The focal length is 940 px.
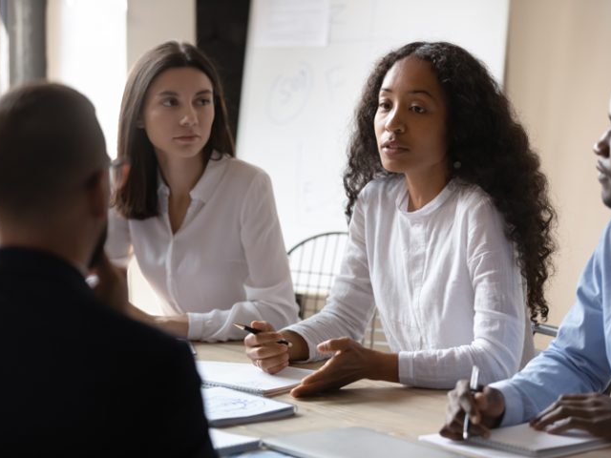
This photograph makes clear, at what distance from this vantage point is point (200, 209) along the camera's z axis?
2599 mm

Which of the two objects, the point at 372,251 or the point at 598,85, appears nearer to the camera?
the point at 372,251

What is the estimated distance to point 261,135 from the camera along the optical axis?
12.7 ft

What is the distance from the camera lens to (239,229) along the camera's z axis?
2585 millimetres

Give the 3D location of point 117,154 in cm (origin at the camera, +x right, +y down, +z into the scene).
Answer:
(-56, -22, 281)

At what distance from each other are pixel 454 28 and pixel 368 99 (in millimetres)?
1199

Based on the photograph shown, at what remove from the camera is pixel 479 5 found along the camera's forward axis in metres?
3.36

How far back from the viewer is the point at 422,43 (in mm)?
2181

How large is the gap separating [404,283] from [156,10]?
2.01 m

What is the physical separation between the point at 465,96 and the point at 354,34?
1.62m

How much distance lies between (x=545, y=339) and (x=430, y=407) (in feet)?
5.96

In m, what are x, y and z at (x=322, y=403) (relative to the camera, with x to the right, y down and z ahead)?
(0.03, 0.30, 1.65)

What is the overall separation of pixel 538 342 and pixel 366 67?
47.5 inches

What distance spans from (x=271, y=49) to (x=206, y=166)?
1.30m

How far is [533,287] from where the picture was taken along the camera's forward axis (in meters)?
2.03

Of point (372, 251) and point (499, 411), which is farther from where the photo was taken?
point (372, 251)

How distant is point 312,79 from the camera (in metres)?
3.73

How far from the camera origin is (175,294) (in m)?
2.58

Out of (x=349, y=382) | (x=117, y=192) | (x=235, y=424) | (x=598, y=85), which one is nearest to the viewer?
(x=235, y=424)

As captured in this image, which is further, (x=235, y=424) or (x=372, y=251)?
(x=372, y=251)

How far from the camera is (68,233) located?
2.98 ft

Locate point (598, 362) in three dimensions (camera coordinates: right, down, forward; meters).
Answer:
(0.53, 0.24, 1.71)

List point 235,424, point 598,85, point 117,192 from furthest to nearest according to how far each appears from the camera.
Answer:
point 598,85, point 117,192, point 235,424
